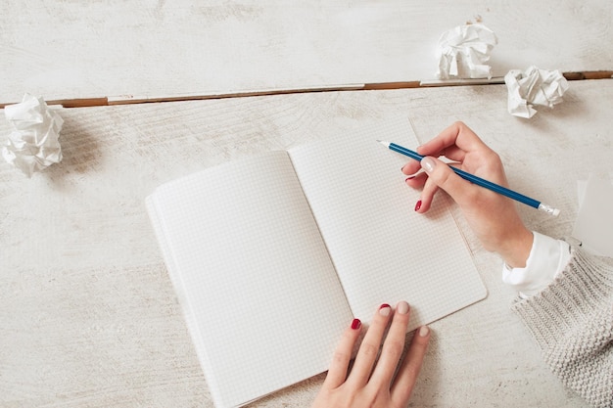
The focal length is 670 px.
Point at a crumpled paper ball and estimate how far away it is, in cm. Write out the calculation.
Position in the image: (534, 90)
Opposite edges: (508, 97), (567, 81)
Size in pixels = sqrt((567 - 508)^2 + (97 - 81)^2) = 61 px
Physical size ≈ 6.4 cm
Distance = focal length * physical size / size in pixels = 670 * 6.4 / 61 = 70.3 cm
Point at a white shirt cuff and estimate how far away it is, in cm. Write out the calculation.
Position in the image: (538, 265)
Opposite edges: (513, 288), (565, 242)
Size in pixels = sqrt((565 - 513)^2 + (288 - 242)^2) = 69 px
Physical size ≈ 6.6 cm
Distance = focal length * physical size / size in pixels = 670 * 6.6 / 69 = 64.1 cm
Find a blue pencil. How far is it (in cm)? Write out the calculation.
Position in the image: (481, 181)
Opposite edges: (379, 140), (559, 212)
Size in pixels = sqrt((559 - 379)^2 + (212 - 140)^2) = 194 px
Physical size ≈ 18.5 cm
Distance = focal length * physical size / size in pixels = 670 * 18.5 / 194 = 63.9 cm
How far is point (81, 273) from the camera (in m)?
0.618
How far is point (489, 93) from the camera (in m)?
0.717
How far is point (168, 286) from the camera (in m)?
0.623
